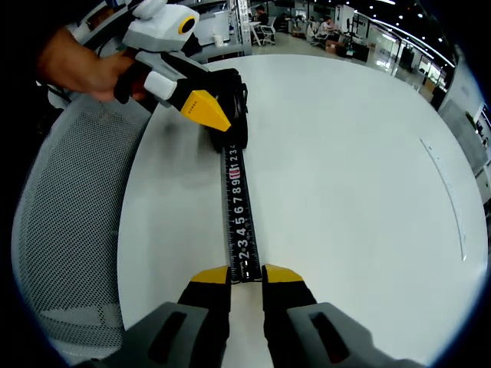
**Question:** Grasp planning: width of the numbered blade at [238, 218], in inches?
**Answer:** 0.9in.

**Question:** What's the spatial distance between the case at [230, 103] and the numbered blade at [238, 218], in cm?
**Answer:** 11.4cm.

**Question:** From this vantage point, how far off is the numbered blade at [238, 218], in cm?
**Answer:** 13.3cm.

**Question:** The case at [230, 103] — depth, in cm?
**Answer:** 14.9cm.

